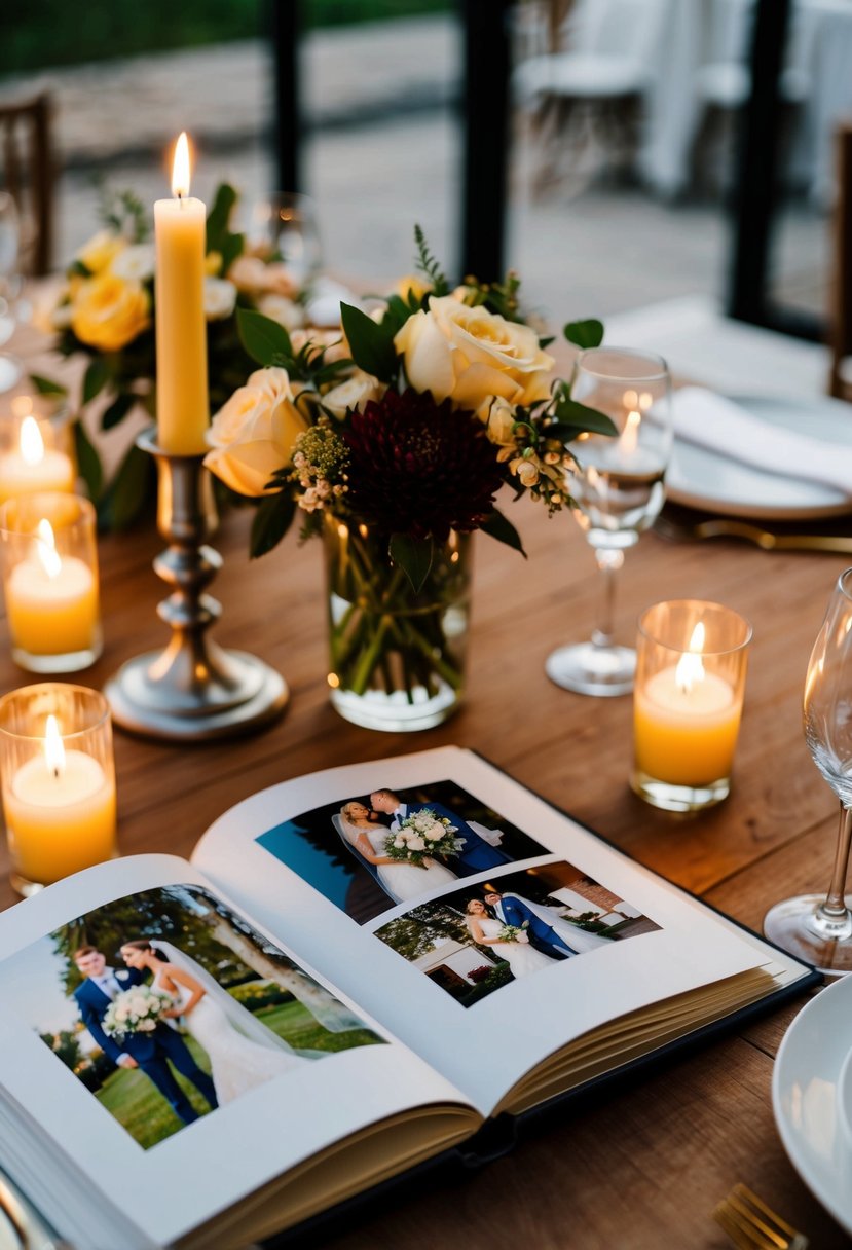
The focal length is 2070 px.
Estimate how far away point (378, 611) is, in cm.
108.9
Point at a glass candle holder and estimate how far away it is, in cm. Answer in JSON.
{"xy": [689, 701], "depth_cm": 106.6}
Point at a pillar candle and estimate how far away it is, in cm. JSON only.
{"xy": [181, 318], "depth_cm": 105.2}
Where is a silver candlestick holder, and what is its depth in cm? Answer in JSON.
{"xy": [191, 658], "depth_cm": 114.0}
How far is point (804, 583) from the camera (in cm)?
128.8
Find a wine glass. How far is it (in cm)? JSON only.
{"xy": [615, 495], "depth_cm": 114.7}
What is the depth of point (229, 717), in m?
1.123
